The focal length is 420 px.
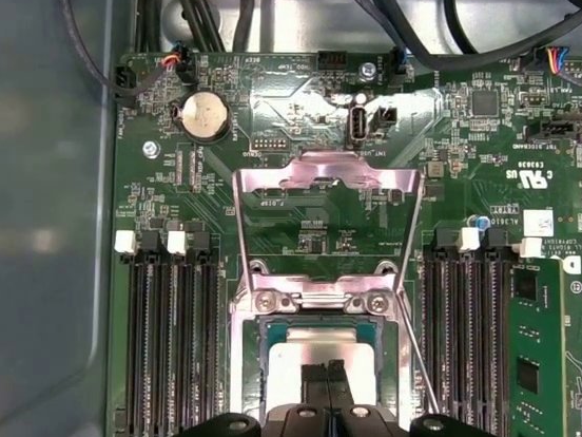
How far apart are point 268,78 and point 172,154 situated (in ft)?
0.18

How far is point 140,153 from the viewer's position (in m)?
0.18

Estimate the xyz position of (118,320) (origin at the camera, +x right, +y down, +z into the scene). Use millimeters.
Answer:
(-72, 43, 177)

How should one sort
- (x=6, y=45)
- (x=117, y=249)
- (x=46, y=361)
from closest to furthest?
1. (x=6, y=45)
2. (x=46, y=361)
3. (x=117, y=249)

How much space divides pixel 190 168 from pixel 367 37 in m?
0.10

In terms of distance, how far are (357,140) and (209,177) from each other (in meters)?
0.07

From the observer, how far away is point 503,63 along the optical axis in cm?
18.2

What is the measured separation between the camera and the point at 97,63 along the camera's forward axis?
17.1 centimetres

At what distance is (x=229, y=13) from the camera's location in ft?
0.67

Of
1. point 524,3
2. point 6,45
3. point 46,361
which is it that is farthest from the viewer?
point 524,3

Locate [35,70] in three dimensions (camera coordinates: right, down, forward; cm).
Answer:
(-8.1, -4.7, 13.2)

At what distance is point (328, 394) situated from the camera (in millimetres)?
129

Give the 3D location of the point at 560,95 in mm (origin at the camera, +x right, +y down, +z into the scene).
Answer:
(120, -55, 180)

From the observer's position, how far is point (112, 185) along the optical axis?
183 mm

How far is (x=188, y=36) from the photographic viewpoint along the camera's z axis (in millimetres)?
201

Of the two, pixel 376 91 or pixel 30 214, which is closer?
pixel 30 214

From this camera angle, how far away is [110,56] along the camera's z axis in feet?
0.59

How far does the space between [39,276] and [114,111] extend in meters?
0.08

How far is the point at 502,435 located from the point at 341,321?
81 millimetres

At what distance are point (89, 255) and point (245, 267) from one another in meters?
0.06

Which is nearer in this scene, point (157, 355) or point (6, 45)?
point (6, 45)

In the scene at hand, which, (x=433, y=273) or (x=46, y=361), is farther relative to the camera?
(x=433, y=273)

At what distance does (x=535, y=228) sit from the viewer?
178 millimetres
